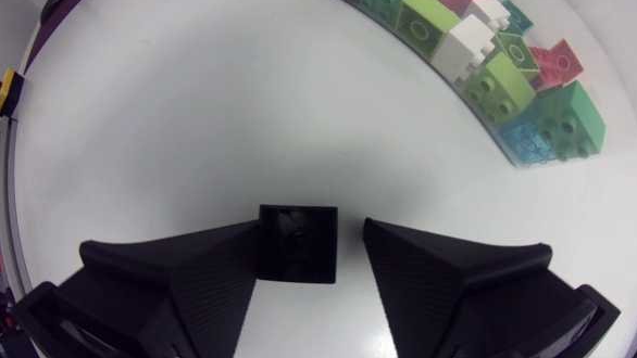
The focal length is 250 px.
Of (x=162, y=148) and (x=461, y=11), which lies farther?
(x=162, y=148)

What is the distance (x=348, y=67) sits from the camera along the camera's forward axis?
133mm

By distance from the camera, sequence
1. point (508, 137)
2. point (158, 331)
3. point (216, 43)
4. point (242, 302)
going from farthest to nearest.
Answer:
1. point (216, 43)
2. point (508, 137)
3. point (242, 302)
4. point (158, 331)

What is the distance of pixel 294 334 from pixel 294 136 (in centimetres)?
10.5

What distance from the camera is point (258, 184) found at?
4.84 inches

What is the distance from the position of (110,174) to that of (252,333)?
139 mm

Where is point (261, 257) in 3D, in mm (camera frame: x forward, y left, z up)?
(96, 23, -32)

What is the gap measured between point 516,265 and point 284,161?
109 mm

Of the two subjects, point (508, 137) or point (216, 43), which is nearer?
point (508, 137)

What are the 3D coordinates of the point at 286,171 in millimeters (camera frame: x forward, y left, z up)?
(124, 16, 3)

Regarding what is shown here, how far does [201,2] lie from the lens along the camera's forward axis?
0.490 ft

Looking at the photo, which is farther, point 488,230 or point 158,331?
point 488,230

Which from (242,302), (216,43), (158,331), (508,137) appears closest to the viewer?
(158,331)

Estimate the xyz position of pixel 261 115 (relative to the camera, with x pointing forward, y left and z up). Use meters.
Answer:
(0.129, 0.031, 0.034)

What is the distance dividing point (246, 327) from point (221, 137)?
0.105m

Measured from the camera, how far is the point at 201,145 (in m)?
0.128

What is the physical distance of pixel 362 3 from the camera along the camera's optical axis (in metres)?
0.130

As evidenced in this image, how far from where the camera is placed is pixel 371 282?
0.113 metres

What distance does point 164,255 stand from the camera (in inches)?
1.76

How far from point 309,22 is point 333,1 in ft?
0.093

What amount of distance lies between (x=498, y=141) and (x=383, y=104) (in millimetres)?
76

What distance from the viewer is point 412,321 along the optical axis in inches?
2.53

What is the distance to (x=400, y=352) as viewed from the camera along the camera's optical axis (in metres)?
0.070
